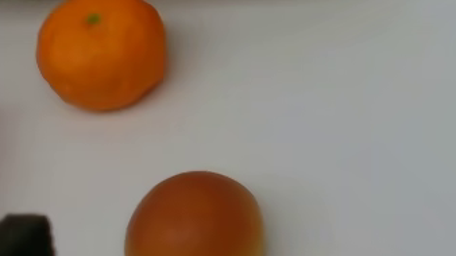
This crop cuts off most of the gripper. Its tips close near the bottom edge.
The arm's lateral step to align the jaws with the fruit at pixel x=100, y=49 is 12.8cm to the left.
The approach-axis offset between the TCP and the fruit at pixel x=100, y=49 is 30.4cm.
